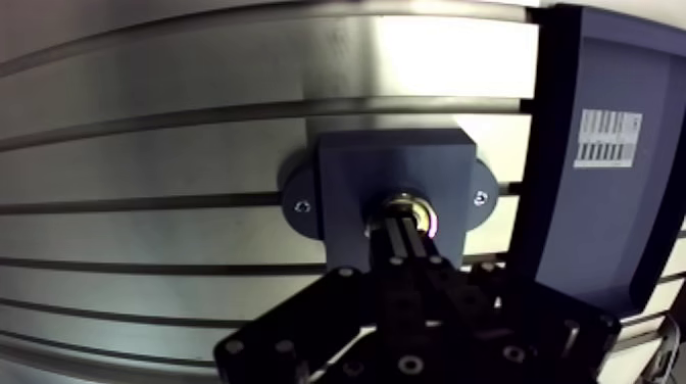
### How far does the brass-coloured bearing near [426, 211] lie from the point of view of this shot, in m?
Roughly 0.184 metres from the viewpoint.

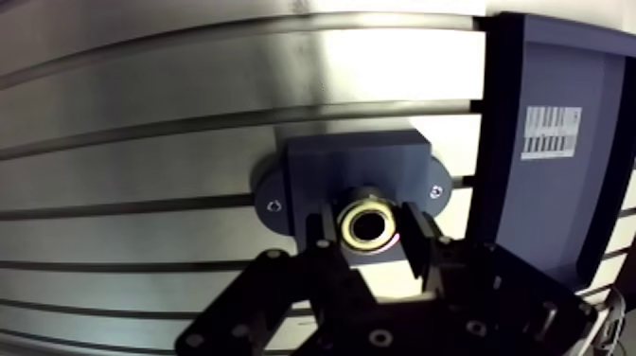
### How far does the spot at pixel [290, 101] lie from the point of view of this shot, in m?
Roughly 0.191 metres from the viewpoint.

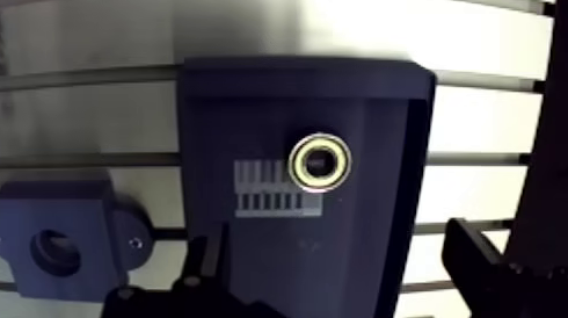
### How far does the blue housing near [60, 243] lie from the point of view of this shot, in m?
Roughly 0.254 metres from the viewpoint.

